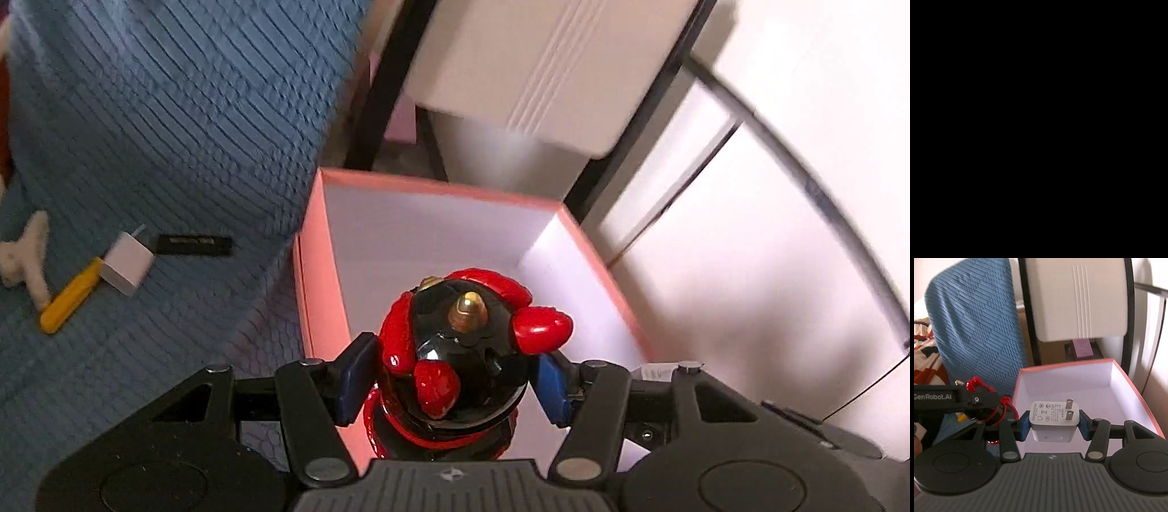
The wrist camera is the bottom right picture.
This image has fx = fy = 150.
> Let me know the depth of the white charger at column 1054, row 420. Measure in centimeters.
11.3 cm
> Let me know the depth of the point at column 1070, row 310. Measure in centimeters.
34.5 cm
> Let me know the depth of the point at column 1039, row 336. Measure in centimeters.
40.3 cm
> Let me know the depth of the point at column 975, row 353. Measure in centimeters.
44.8 cm
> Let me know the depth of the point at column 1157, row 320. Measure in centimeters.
28.2 cm
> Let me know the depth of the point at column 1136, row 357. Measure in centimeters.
43.0 cm
